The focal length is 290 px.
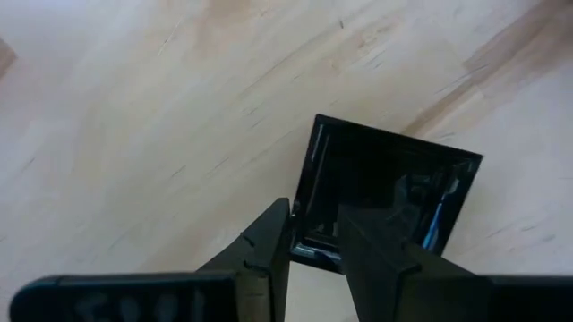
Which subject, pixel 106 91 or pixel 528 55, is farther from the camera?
pixel 106 91

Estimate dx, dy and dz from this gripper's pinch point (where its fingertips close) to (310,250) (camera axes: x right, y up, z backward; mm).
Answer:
(-1, -18, -12)

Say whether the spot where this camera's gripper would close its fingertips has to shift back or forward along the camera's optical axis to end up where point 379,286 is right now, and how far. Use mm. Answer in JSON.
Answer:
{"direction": "back", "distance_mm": 40}

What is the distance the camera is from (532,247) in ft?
0.409

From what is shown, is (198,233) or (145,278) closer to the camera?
(145,278)

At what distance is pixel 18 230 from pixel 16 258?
1.8cm

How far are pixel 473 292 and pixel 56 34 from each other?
17.3 cm

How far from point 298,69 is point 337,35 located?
0.020 m

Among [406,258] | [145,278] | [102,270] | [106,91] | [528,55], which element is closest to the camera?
[145,278]

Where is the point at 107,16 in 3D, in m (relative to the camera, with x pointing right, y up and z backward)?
(-0.077, 0.063, -0.123)

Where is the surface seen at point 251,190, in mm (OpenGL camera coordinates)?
(-17, -13, -134)

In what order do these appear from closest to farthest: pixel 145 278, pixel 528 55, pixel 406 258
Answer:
pixel 145 278 < pixel 406 258 < pixel 528 55

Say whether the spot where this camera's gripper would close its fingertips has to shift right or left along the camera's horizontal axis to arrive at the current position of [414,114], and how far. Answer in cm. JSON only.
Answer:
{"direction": "right", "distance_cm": 4.1}

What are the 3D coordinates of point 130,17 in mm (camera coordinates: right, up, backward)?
(-67, 62, -122)

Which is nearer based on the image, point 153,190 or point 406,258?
point 406,258

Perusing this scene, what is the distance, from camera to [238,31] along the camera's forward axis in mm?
118

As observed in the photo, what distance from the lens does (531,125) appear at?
113 millimetres

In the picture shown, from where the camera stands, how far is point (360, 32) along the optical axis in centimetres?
11.2

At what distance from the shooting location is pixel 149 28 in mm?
122

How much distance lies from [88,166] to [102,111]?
30 mm

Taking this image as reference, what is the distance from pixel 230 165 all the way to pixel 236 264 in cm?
7.6

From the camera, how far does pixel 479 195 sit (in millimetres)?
122

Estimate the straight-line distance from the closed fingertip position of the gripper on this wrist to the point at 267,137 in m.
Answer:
0.040

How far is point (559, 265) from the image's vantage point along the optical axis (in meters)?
0.125

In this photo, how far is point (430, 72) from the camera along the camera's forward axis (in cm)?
11.3

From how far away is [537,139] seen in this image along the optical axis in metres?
0.114

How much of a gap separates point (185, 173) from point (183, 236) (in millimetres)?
34
